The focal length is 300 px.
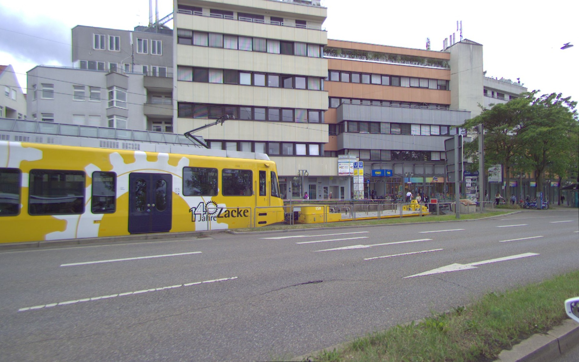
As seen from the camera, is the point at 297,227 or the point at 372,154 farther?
the point at 372,154

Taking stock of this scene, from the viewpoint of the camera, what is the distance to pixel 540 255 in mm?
7072

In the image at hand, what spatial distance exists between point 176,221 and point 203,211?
1.17 meters

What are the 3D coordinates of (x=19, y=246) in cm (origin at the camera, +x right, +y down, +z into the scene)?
(-806, 179, 878)

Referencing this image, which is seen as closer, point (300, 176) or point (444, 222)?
point (444, 222)

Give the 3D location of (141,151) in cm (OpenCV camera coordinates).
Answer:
(-581, -118, 1149)

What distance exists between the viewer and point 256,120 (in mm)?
33553

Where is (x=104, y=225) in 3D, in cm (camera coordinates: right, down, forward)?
(-678, 146, 1074)

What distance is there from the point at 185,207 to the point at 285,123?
23719 mm

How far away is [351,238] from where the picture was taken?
999 cm

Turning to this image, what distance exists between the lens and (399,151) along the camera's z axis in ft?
142

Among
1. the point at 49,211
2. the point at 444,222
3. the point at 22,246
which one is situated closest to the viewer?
the point at 22,246

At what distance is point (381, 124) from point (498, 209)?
2038 cm

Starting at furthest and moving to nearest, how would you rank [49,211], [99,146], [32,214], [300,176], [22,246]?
[300,176]
[49,211]
[99,146]
[32,214]
[22,246]

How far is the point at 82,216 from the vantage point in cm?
1037

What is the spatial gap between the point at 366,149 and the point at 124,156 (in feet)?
116

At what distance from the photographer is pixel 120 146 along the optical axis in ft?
37.0

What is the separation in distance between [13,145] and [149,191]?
13.8 feet

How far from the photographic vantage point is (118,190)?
36.1ft

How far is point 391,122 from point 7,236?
42.4m

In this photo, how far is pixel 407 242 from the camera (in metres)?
8.92

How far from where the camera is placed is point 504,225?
14431 millimetres

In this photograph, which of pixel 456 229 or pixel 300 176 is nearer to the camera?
pixel 456 229
